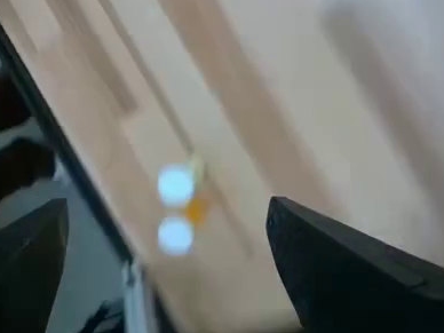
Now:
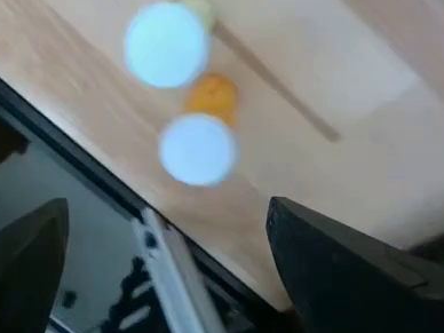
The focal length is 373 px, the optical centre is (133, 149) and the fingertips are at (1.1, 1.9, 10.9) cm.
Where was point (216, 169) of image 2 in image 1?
[183, 251]
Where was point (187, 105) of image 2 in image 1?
[177, 211]
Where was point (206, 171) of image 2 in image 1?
[177, 250]
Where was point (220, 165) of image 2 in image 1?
[185, 248]
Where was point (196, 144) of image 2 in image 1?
[178, 233]
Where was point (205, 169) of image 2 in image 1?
[177, 249]
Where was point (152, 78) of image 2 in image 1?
[167, 197]
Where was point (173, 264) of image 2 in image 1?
[141, 300]
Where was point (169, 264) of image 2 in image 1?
[139, 299]
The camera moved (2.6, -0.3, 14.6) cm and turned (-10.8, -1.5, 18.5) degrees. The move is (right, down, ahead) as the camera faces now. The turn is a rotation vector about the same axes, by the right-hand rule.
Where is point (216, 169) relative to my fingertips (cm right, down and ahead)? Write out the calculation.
Match in image 1: (183, 251)
Lens distortion: small, but the shift is too small to rely on once the turn is undone
Depth by eye ≈ 12.6 cm
Right of the camera = (x - centre x) × depth / focal length = (216 - 133) × 12.6 / 373 = 2.8 cm
Down from the camera = (y - centre y) × depth / focal length = (169 - 149) × 12.6 / 373 = 0.7 cm
From the fingertips = (right, down, depth) - fingertips = (2.8, 0.7, 12.6) - (1.1, 1.9, 10.9) = (1.7, -1.2, 1.7) cm
Would the fingertips close on that exact spot? no
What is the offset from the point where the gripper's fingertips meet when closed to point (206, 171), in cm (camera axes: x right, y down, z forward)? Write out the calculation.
Match in image 1: (177, 250)
Lens distortion: small, but the shift is too small to rely on once the turn is undone
Depth by eye ≈ 12.7 cm
Right of the camera = (x - centre x) × depth / focal length = (206 - 133) × 12.7 / 373 = 2.5 cm
Down from the camera = (y - centre y) × depth / focal length = (171 - 149) × 12.7 / 373 = 0.7 cm
From the fingertips = (right, down, depth) - fingertips = (2.5, 0.7, 12.7) - (1.1, 1.9, 10.9) = (1.4, -1.2, 1.8) cm
Would the fingertips close on that exact spot? no
